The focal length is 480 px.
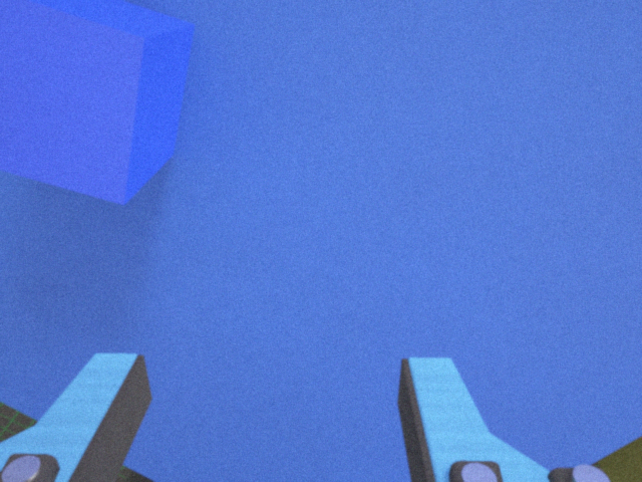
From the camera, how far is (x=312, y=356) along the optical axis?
21.7cm

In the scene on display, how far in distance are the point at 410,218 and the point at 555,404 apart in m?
0.122

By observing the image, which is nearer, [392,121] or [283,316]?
[392,121]

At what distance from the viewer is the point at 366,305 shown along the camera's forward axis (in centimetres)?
20.3

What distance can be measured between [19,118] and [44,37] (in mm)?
23

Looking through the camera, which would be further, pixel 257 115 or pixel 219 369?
pixel 219 369

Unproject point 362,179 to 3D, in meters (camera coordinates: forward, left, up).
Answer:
(0.176, -0.015, 0.023)

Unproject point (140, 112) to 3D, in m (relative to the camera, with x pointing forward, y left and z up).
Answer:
(0.126, 0.047, 0.034)

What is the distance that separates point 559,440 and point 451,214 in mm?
139

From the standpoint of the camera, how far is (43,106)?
0.122 m

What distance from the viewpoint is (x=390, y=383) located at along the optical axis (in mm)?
222

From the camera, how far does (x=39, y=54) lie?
0.381 ft

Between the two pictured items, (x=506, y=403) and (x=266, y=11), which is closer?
(x=266, y=11)

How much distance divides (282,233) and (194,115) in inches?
2.12

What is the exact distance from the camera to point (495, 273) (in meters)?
0.193

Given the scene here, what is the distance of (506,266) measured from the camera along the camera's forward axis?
0.191 m

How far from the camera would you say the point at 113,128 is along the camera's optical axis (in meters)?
0.124
